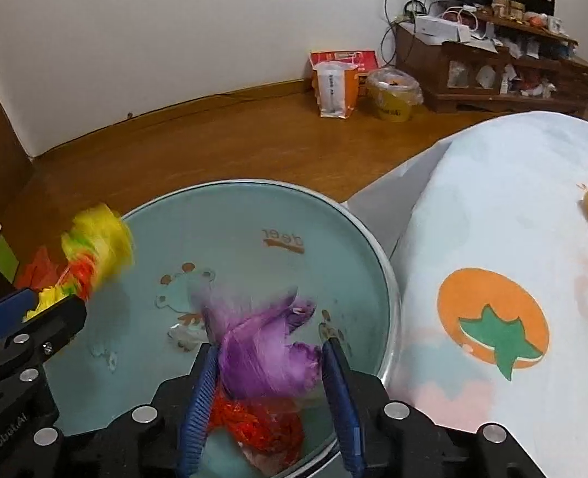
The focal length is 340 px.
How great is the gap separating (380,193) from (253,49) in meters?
1.602

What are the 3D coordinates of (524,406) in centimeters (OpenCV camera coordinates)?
(10.0, 6.7, 10.5)

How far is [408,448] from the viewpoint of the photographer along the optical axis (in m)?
0.061

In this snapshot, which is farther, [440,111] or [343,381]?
[440,111]

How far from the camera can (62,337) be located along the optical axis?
4.54 inches

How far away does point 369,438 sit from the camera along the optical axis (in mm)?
67

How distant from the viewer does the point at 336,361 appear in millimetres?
100

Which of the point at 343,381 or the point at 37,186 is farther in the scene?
the point at 37,186

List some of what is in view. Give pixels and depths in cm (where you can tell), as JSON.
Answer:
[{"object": "purple wrapper", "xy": [263, 339], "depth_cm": 10.4}, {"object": "light blue basin", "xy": [248, 213], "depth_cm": 26.2}, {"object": "red net bag", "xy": [258, 420]}]

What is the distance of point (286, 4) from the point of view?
150.7 centimetres

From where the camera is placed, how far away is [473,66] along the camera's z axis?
1420 millimetres

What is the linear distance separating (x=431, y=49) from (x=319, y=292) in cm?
163.4

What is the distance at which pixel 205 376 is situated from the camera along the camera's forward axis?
0.298 ft

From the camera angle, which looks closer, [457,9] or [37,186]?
[457,9]

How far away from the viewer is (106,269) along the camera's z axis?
17.4cm

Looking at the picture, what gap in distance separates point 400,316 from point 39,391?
0.484 ft

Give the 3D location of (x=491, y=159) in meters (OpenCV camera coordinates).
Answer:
(0.157, -0.065, 0.230)

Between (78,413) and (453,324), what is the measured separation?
0.730 feet
